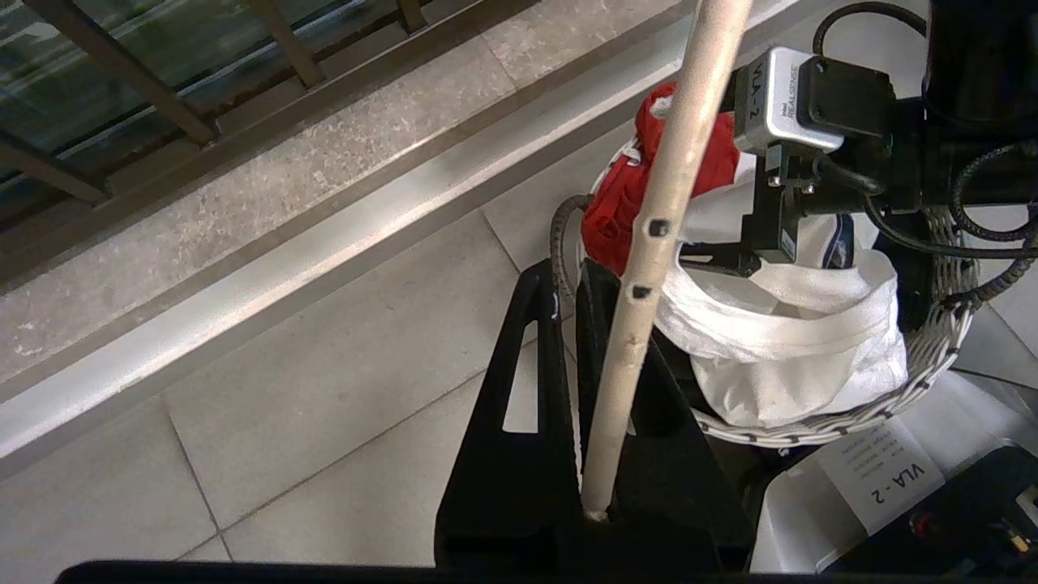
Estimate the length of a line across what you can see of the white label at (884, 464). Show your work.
True size ≈ 9.7 cm
Opposite edges: (842, 495), (915, 442)
Size in pixels = √((915 − 842)² + (495 − 442)²) = 90 px
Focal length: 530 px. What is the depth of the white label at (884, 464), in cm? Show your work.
Depth = focal length × true size ÷ size in pixels = 530 × 9.7 ÷ 90 = 57.1 cm
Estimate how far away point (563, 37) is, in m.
0.635
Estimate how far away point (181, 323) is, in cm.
72.6
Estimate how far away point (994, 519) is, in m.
0.536
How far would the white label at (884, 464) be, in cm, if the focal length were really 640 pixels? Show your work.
Depth = focal length × true size ÷ size in pixels = 640 × 9.7 ÷ 90 = 69.0 cm
